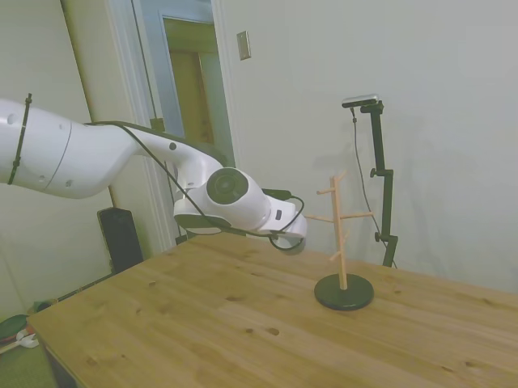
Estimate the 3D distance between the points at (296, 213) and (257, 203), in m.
0.132
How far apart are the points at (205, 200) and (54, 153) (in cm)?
22.6
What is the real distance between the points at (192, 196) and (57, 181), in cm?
21.0
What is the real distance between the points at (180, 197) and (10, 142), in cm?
26.6
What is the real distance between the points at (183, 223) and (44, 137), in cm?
25.7
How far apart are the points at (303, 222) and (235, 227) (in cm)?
16.8
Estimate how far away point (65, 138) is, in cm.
41.8
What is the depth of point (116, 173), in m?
0.480
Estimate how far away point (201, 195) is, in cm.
54.7
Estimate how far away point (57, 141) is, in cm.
41.1
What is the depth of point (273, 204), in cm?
64.9
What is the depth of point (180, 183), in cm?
60.3
